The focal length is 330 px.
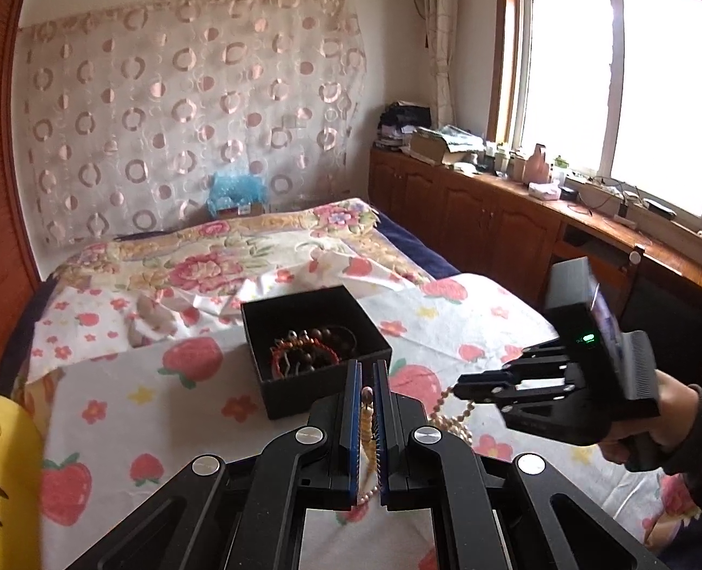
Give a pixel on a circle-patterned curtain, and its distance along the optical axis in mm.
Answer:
(178, 119), 1601 mm

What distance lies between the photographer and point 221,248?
1.23m

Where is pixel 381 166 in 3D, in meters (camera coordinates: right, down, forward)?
(0.207, -0.831, 2.228)

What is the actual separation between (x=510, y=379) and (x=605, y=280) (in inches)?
45.58

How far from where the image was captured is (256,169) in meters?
2.01

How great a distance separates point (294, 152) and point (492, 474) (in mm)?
2211

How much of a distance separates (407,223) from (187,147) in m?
1.48

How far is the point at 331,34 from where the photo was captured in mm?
1715

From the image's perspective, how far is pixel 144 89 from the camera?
1397 millimetres

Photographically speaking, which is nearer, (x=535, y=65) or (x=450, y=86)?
(x=535, y=65)

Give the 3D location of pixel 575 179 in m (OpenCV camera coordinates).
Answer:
(1.145, -0.550, 1.358)

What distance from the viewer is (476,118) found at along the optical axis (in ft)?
6.10

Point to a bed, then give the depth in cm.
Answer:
(238,266), 112.4 cm

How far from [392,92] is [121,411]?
2.46 metres

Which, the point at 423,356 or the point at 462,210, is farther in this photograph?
the point at 462,210

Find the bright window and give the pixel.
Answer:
(616, 87)

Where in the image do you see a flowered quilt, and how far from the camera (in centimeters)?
(216, 249), 121.8 centimeters

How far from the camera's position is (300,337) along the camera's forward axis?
33.4cm

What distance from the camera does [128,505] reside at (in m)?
0.19

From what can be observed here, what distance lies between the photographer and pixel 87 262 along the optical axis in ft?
3.28

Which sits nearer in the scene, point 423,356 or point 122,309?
point 423,356

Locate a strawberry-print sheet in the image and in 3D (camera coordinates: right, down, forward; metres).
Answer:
[421,320], at (0.096, 0.048, 0.444)
